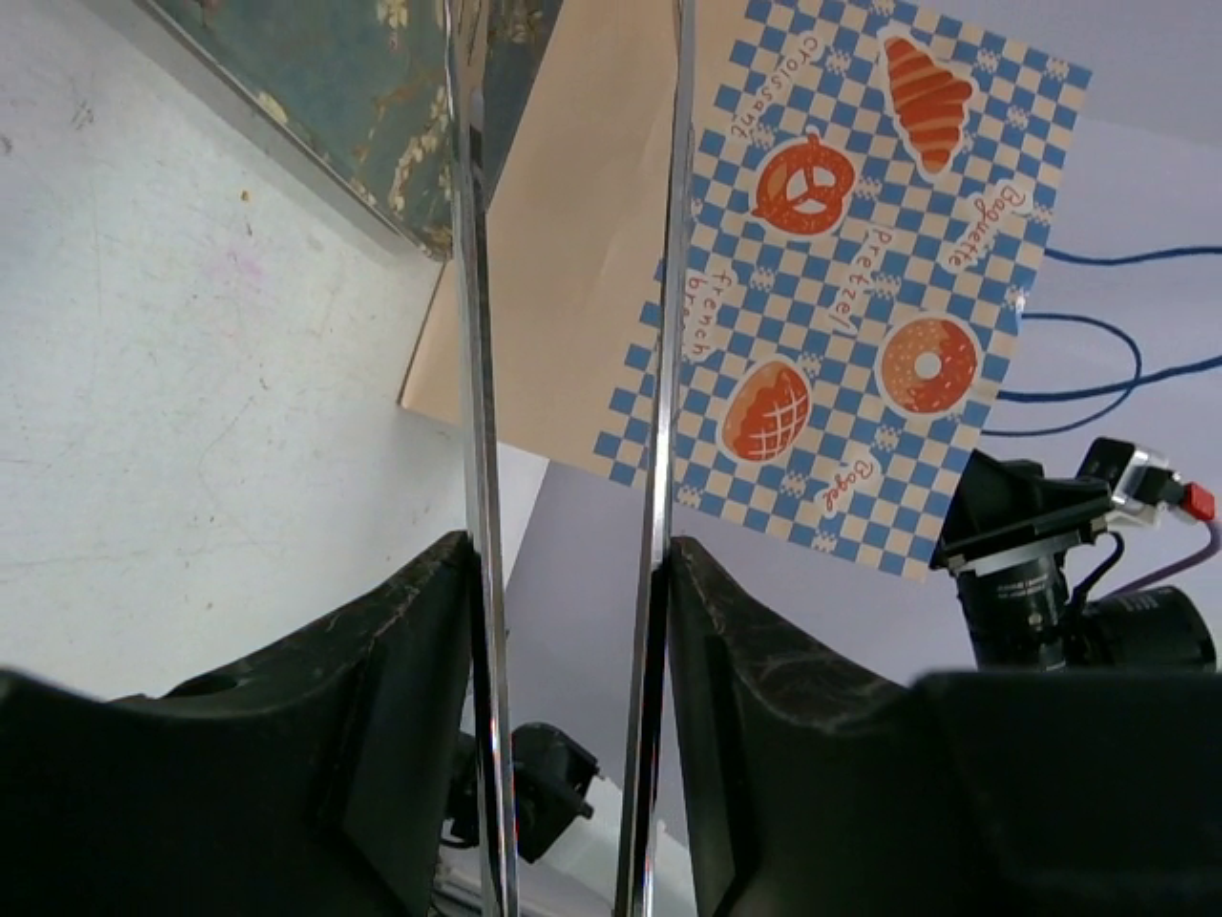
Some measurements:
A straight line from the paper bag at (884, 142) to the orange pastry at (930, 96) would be 3.2 cm long.
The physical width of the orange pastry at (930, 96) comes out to 3.7 cm.
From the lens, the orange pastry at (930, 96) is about 37.2 cm away.
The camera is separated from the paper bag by 37.3 cm.
